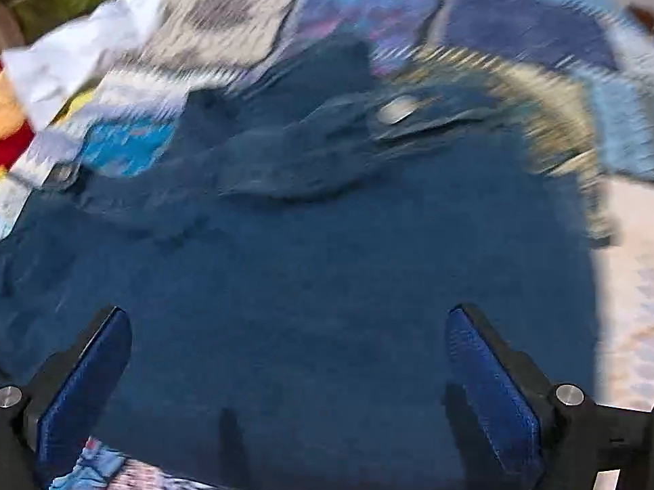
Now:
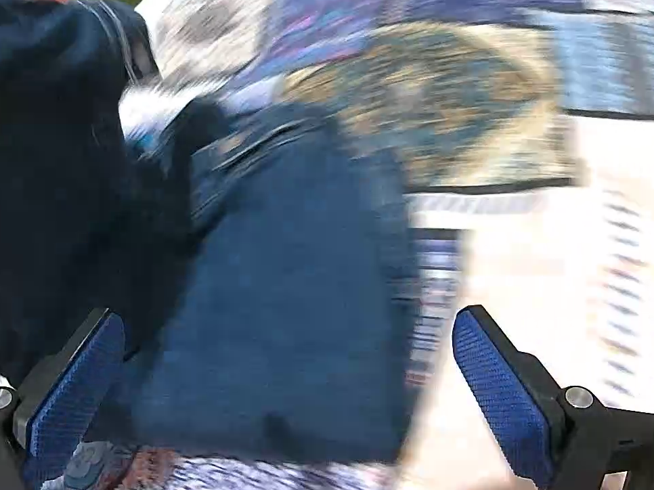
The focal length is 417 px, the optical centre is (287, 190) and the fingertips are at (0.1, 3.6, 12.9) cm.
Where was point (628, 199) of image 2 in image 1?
[652, 263]
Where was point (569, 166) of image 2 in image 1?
[602, 222]
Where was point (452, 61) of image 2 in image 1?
[495, 99]
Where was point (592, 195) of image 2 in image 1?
[624, 256]
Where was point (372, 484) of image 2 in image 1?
out of view
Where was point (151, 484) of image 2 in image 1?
out of view
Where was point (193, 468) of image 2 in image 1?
out of view
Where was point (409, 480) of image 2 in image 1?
out of view
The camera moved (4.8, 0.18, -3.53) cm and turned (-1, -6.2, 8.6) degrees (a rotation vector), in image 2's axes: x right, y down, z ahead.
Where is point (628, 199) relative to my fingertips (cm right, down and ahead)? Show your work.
In image 1: (652, 263)
Lens distortion: too large to triangulate
Depth ≈ 19.1 cm
Right of the camera ≈ 20.8 cm
Down from the camera ≈ 0.6 cm
From the fingertips = (right, down, depth) − fingertips = (20.8, 0.6, 19.1) − (0.1, 3.6, 12.9) = (20.7, -3.0, 6.2) cm
Between the fingers? no
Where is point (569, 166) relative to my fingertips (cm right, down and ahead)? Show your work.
In image 1: (602, 222)
Lens distortion: too large to triangulate
Depth ≈ 22.6 cm
Right of the camera ≈ 18.3 cm
Down from the camera ≈ -1.6 cm
From the fingertips = (right, down, depth) − fingertips = (18.3, -1.6, 22.6) − (0.1, 3.6, 12.9) = (18.2, -5.2, 9.7) cm
Between the fingers? no
